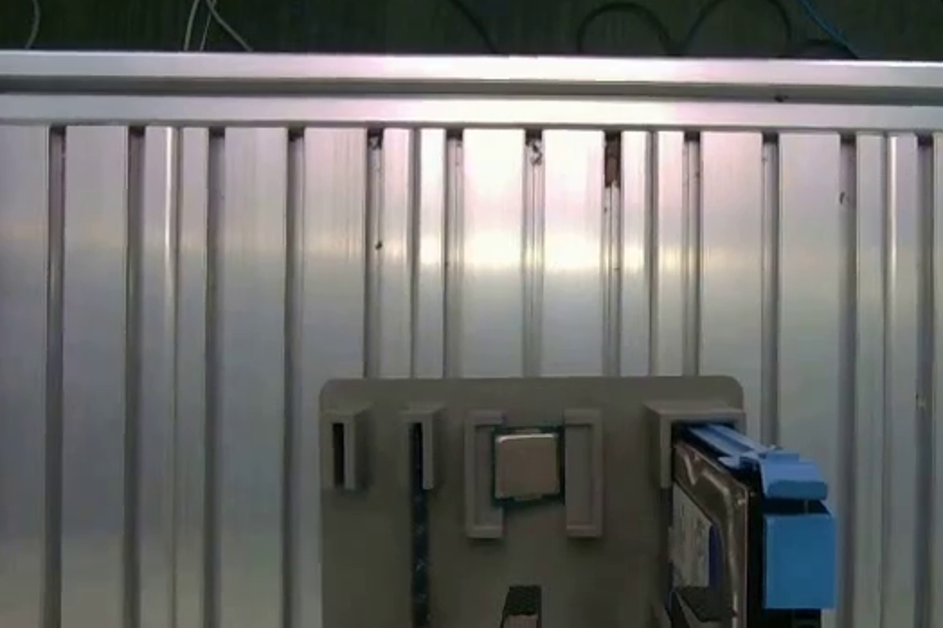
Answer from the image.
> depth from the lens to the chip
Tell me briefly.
About 34.0 centimeters.
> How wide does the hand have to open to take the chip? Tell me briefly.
Probably around 3.1 centimeters.
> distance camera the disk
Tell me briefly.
Around 24.1 centimeters.
